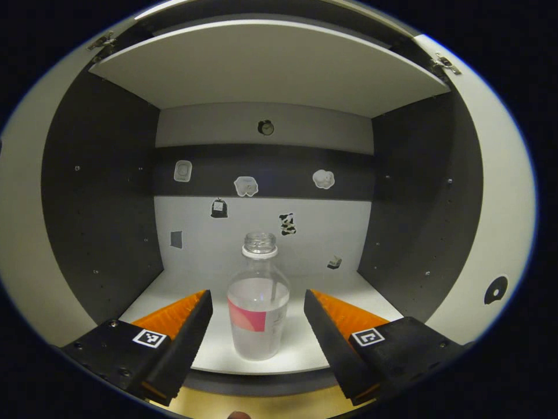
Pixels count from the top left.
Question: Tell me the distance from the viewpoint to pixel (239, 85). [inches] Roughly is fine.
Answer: ~10 in

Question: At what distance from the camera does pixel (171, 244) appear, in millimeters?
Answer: ~377 mm

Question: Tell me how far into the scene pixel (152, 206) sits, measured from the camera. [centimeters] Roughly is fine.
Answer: ~35 cm

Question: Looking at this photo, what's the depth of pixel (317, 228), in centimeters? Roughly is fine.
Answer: ~39 cm

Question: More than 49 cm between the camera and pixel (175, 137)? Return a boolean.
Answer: false

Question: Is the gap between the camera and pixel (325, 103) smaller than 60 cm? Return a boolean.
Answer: true

